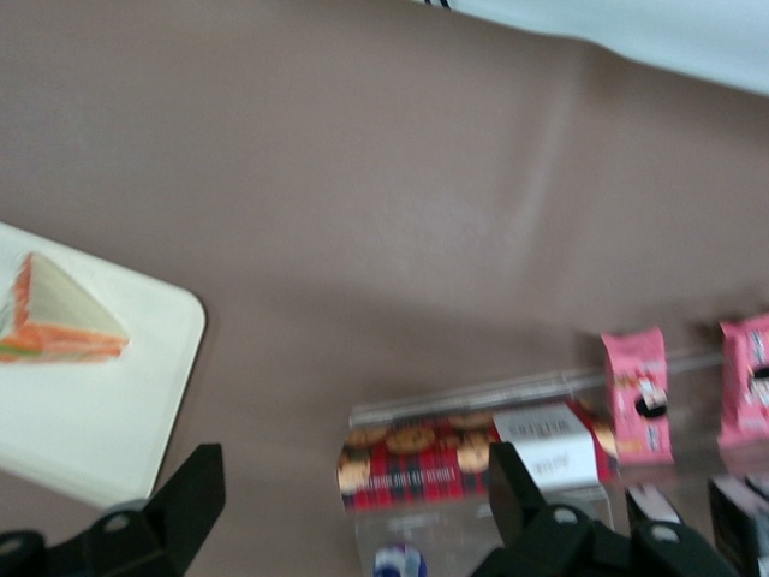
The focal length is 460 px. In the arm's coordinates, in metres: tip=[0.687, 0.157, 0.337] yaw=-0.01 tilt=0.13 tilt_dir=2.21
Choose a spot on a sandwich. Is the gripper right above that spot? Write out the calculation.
Sandwich: pixel (60, 320)
Going straight down, the gripper lands at: (407, 328)
Gap right in the picture ~ -0.345 m
Gap up in the picture ~ 0.020 m
Picture right, in the arm's axes = (cos(yaw), sin(yaw)) = (cos(-0.01), sin(-0.01)) = (1.000, -0.010)
Picture up, in the arm's axes = (-sin(yaw), cos(yaw)) = (0.010, 1.000)
Move = gap right * picture right + gap up * picture up = -0.345 * (1.000, -0.010) + 0.020 * (0.010, 1.000) = (-0.345, 0.023) m
Goal = tip + move = (0.687, 0.157) + (-0.345, 0.023) = (0.342, 0.180) m
Length of the move = sqrt((-0.345)**2 + 0.023**2) = 0.346 m
Lined up (within 0.02 m)? 0.346 >= 0.02, so no
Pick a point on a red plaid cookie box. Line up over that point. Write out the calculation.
Red plaid cookie box: pixel (415, 464)
Going straight down, the gripper lands at: (407, 328)
Gap right in the picture ~ 0.009 m
Gap up in the picture ~ -0.104 m
Picture right, in the arm's axes = (cos(yaw), sin(yaw)) = (cos(-0.01), sin(-0.01)) = (1.000, -0.010)
Picture up, in the arm's axes = (-sin(yaw), cos(yaw)) = (0.010, 1.000)
Move = gap right * picture right + gap up * picture up = 0.009 * (1.000, -0.010) + (-0.104) * (0.010, 1.000) = (0.008, -0.104) m
Goal = tip + move = (0.687, 0.157) + (0.008, -0.104) = (0.695, 0.053) m
Length of the move = sqrt(0.008**2 + (-0.104)**2) = 0.104 m
Lined up to begin with (within 0.02 m)? 0.104 >= 0.02, so no
